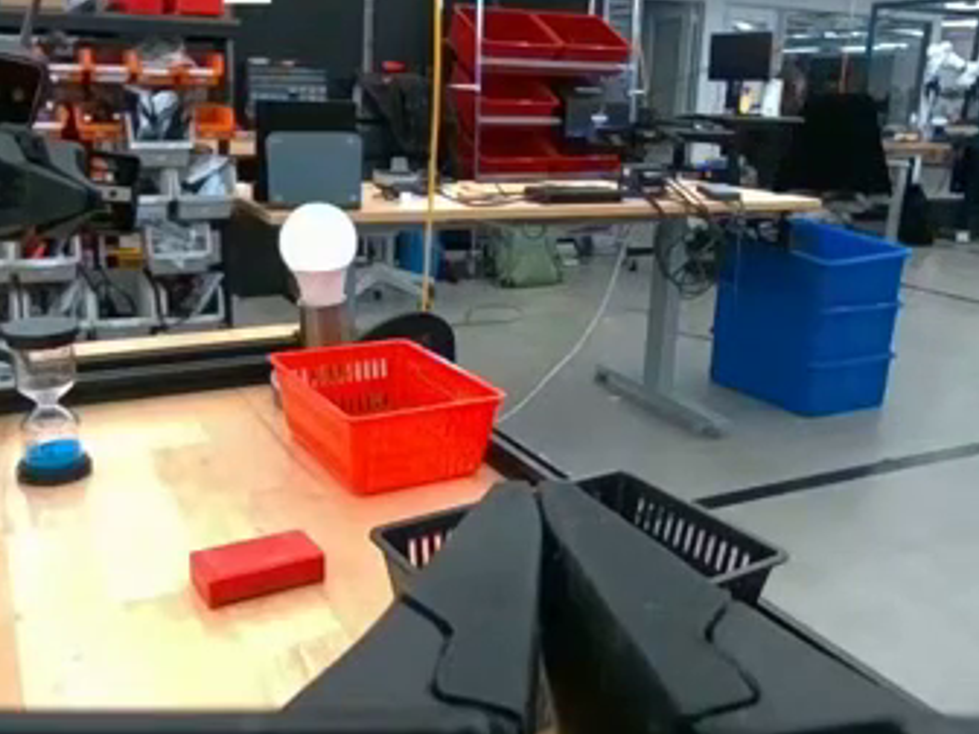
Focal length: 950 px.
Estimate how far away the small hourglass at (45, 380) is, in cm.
59.4
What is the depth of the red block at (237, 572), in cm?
46.4
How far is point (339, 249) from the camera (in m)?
0.715
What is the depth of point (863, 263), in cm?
305.0
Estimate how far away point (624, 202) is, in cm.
276.7
